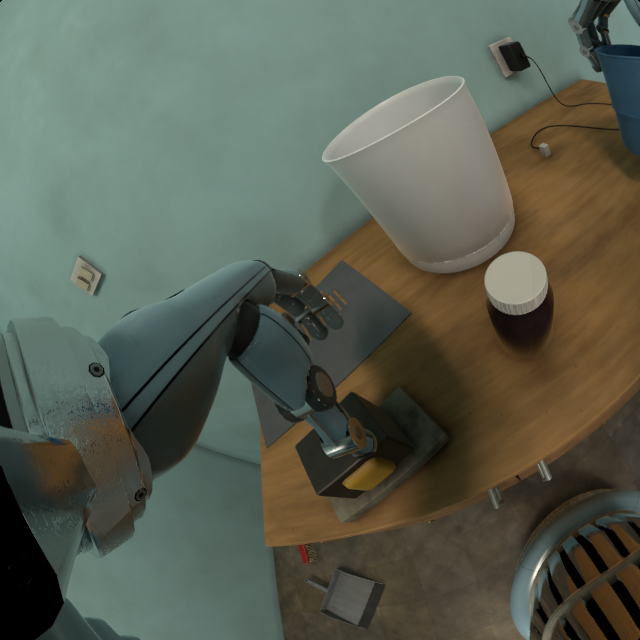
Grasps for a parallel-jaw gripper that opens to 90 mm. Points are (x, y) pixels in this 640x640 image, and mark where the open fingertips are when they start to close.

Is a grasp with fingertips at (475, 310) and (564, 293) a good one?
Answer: Yes

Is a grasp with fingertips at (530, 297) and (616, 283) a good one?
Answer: No

